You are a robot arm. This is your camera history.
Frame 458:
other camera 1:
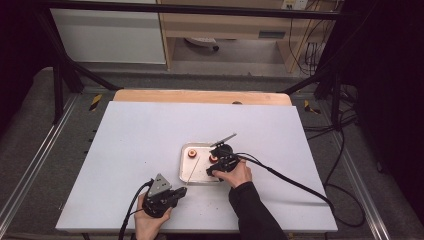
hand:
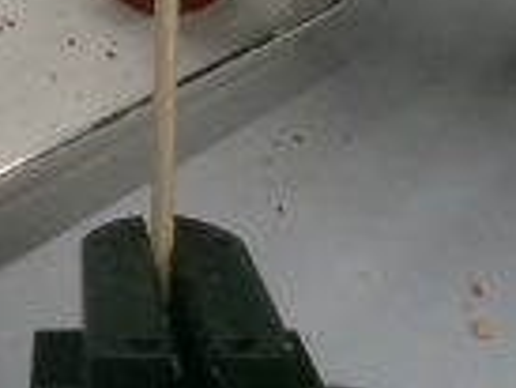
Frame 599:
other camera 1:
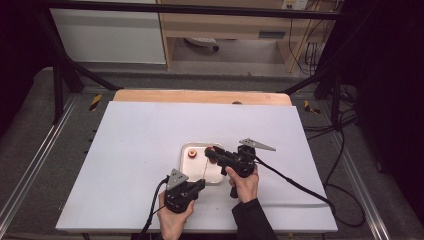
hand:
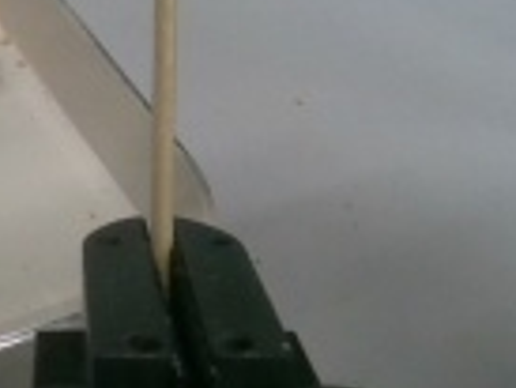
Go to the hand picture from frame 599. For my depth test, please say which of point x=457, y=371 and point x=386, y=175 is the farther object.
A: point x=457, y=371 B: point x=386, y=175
B
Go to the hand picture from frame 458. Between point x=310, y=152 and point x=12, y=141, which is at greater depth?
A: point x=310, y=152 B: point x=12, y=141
A
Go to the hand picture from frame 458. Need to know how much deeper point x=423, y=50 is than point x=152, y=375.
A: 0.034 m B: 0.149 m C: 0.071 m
B
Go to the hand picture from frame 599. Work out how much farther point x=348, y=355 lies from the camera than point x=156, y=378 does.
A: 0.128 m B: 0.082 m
A
